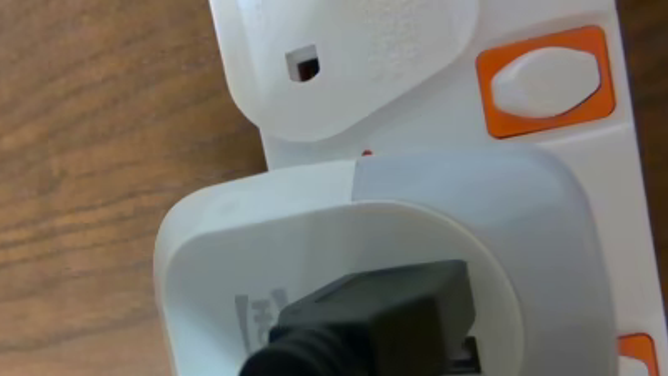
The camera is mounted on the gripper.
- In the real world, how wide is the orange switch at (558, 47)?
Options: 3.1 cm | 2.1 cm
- 2.1 cm
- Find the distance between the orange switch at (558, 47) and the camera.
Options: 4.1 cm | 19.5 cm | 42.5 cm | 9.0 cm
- 9.0 cm
